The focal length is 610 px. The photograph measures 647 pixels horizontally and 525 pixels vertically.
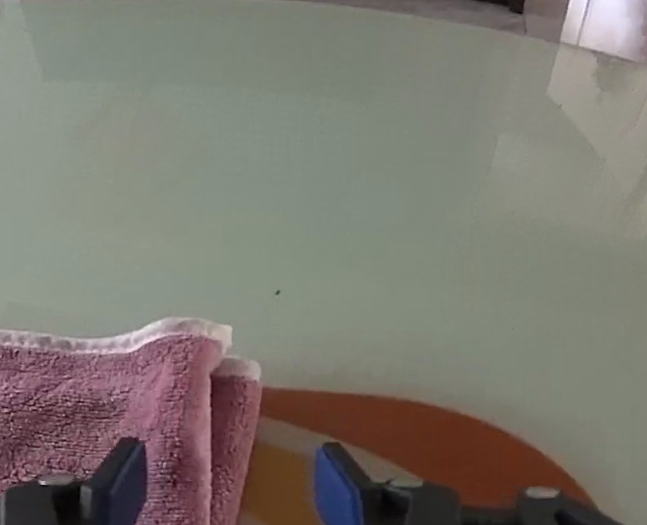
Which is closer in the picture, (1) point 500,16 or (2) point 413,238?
(2) point 413,238

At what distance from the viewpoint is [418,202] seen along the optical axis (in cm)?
29.4

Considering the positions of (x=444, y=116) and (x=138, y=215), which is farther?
(x=444, y=116)

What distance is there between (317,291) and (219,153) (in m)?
0.099

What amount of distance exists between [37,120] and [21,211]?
7.7cm

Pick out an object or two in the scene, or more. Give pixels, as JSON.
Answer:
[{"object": "pale green glass table", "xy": [310, 170]}]

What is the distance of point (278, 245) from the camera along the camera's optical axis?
0.272 metres

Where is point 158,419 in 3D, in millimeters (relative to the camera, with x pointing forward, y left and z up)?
(162, 45, -43)

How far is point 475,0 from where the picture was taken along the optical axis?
145.5 centimetres

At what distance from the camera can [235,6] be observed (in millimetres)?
414

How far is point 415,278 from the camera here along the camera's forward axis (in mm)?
265

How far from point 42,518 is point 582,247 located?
0.267 m

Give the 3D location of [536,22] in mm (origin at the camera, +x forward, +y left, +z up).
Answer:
(1452, -563, 617)

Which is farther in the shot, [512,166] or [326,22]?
[326,22]

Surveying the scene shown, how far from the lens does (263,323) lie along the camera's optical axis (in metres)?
0.247

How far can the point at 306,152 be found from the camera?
31.3 centimetres

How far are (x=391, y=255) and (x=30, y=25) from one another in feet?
1.080

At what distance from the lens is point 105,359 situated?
0.664 ft
